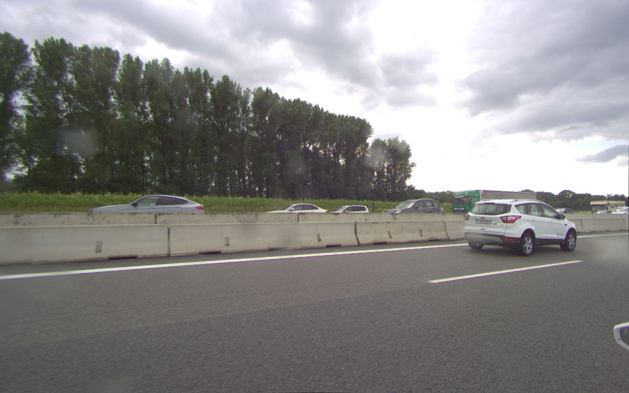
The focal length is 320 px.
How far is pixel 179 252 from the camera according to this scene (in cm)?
845

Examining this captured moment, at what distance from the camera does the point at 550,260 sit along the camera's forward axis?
843 cm

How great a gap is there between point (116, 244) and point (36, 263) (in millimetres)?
1493

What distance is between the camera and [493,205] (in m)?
9.63

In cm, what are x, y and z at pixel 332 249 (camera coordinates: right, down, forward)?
(45, 143, 956)

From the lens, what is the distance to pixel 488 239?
893cm

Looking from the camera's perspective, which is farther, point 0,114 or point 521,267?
point 0,114

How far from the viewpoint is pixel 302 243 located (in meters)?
10.2

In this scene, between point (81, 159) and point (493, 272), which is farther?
point (81, 159)

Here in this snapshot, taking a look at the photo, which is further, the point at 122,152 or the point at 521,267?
the point at 122,152

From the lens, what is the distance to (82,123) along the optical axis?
71742mm

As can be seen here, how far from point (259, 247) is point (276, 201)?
4308cm

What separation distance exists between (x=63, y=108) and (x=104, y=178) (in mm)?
16373

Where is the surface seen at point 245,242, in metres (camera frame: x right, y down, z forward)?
(-2.07, 1.22, 9.37)

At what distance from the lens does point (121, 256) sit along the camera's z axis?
7.87 meters

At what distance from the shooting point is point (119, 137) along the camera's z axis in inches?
2975

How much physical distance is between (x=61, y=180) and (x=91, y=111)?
52.0 ft

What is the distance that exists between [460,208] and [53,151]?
8718cm

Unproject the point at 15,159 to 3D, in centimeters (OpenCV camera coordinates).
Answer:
(-7259, -920, 7781)

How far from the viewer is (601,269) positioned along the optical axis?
7.26 metres

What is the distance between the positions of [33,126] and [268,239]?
8981 cm

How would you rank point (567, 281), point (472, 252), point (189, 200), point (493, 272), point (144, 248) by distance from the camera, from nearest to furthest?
point (567, 281), point (493, 272), point (144, 248), point (472, 252), point (189, 200)

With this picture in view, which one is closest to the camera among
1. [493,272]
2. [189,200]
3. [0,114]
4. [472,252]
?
[493,272]
